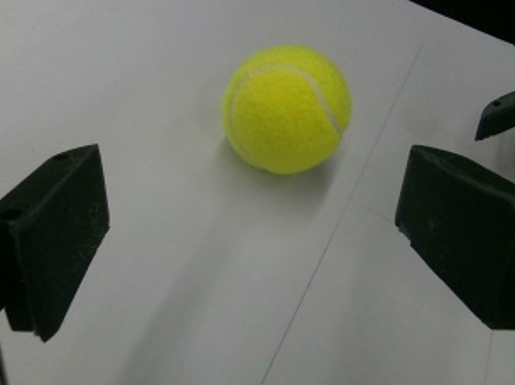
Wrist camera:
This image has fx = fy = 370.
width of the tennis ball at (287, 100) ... 6 cm
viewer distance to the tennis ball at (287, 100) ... 17 cm
